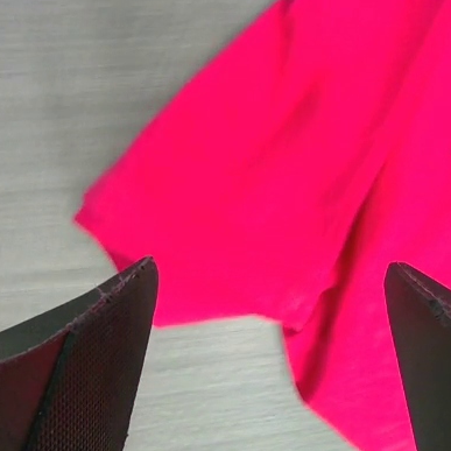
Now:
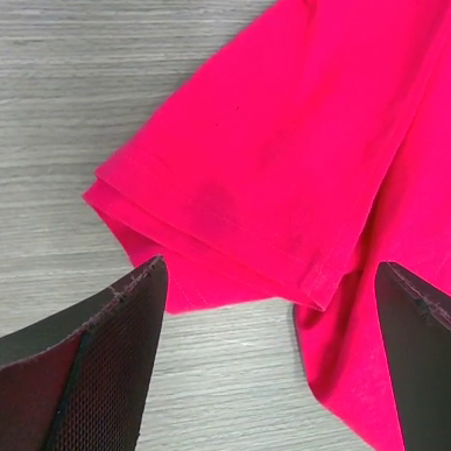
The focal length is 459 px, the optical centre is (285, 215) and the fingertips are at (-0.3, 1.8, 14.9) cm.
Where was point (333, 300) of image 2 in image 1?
[313, 314]
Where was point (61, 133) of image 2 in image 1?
[50, 160]
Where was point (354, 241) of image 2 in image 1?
[333, 260]
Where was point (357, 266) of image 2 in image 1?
[336, 283]
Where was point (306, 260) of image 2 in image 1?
[283, 280]
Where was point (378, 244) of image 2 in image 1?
[358, 262]
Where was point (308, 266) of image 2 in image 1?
[286, 283]
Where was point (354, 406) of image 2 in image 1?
[335, 409]
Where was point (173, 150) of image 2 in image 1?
[154, 175]
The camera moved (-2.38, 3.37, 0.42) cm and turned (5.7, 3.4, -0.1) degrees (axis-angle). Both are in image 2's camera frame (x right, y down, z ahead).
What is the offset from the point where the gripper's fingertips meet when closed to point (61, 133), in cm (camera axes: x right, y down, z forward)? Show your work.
Match in image 1: (50, 160)
Lens distortion: small
Without the rotation = (50, 160) rotated by (-5.7, -3.4, 0.1) degrees = (16, 204)
Parallax in y = 204 - 133 = 71 px
Pixels from centre = 204 - 215 = -11 px
Depth = (focal length * move down - pixels from centre * move ahead) / parallax = (459 * 3.37 - (-11) * 0.42) / 71 = (1546.83 - (-4.62)) / 71 = 1551.45 / 71 = 21.9 cm
Right of the camera = (x - centre x) * depth / focal length = (61 - 285) * 21.9 / 459 = -10.7 cm
Down from the camera = (y - centre y) * depth / focal length = (133 - 215) * 21.9 / 459 = -3.9 cm
Offset = (right, down, depth) - fingertips = (-10.7, -3.9, 21.9) - (-0.3, 1.8, 14.9) = (-10.4, -5.7, 7.0) cm
If I closed now, would that point be between the fingertips? no
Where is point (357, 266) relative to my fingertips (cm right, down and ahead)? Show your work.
Match in image 1: (336, 283)
Lens distortion: small
Without the rotation = (336, 283) rotated by (-5.7, -3.4, 0.1) degrees = (309, 330)
Parallax in y = 330 - 266 = 64 px
Pixels from centre = 330 - 215 = 115 px
Depth = (focal length * move down - pixels from centre * move ahead) / parallax = (459 * 3.37 - 115 * 0.42) / 64 = (1546.83 - 48.3) / 64 = 1498.53 / 64 = 23.4 cm
Right of the camera = (x - centre x) * depth / focal length = (357 - 285) * 23.4 / 459 = 3.7 cm
Down from the camera = (y - centre y) * depth / focal length = (266 - 215) * 23.4 / 459 = 2.6 cm
Offset = (right, down, depth) - fingertips = (3.7, 2.6, 23.4) - (-0.3, 1.8, 14.9) = (4.0, 0.8, 8.5) cm
If I closed now, would that point be between the fingertips? no
